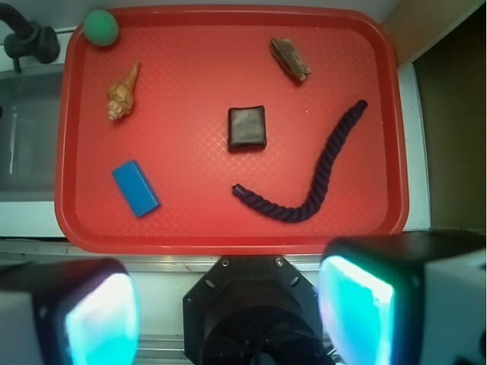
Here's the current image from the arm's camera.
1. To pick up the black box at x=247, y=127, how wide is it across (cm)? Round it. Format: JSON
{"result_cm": 4}
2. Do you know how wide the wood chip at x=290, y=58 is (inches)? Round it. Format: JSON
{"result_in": 1}
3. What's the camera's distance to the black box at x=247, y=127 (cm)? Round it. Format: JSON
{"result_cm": 29}
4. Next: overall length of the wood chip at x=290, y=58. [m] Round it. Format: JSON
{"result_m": 0.07}
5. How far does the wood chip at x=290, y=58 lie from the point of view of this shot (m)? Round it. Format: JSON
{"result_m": 0.30}
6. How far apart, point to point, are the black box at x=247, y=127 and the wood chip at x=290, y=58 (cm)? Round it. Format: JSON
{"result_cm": 10}
